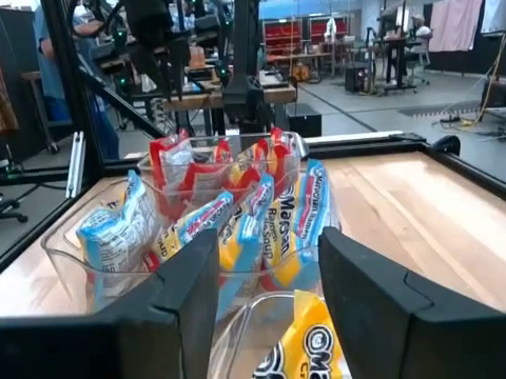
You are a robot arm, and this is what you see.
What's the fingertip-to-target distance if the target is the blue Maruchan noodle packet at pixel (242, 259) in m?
0.174 m
